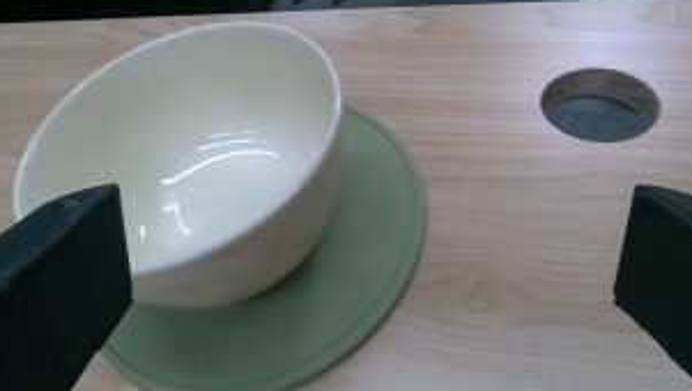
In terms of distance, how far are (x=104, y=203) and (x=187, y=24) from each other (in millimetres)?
313

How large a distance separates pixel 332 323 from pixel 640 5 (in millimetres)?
237

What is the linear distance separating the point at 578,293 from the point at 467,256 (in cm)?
4.1

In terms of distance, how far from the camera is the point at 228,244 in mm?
142

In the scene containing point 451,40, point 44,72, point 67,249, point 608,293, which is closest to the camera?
point 67,249

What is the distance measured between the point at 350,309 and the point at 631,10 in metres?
0.222

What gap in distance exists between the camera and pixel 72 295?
2.84 inches

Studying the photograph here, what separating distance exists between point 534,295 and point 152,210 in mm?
166

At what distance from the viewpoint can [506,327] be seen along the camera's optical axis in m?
0.181

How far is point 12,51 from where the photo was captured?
38.2 cm

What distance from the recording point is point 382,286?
0.640 ft

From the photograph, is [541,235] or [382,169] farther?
[382,169]

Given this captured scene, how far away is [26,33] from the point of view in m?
0.399

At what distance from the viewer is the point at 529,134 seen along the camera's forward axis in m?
0.231

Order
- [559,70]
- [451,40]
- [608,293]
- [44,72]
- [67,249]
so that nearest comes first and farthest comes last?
[67,249] < [608,293] < [559,70] < [451,40] < [44,72]

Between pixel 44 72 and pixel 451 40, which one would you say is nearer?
pixel 451 40

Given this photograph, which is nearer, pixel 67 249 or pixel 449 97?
pixel 67 249

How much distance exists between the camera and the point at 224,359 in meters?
0.189

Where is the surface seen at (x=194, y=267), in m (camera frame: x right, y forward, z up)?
(-0.043, 0.143, -0.021)

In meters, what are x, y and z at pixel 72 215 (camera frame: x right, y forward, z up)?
(-0.041, 0.074, -0.003)

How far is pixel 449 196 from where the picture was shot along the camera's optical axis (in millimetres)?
219

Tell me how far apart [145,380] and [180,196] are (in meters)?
0.084

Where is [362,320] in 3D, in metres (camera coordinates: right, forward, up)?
(0.006, 0.188, -0.046)
